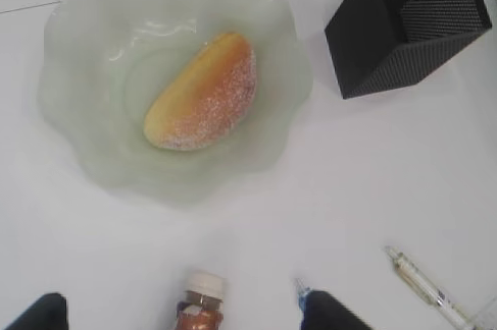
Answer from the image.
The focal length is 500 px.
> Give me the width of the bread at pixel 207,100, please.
Roughly 6.2 centimetres
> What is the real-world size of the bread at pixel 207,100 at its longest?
Roughly 11.0 centimetres
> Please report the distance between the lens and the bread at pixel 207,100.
Roughly 39.5 centimetres
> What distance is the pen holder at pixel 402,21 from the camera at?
Roughly 45.8 centimetres
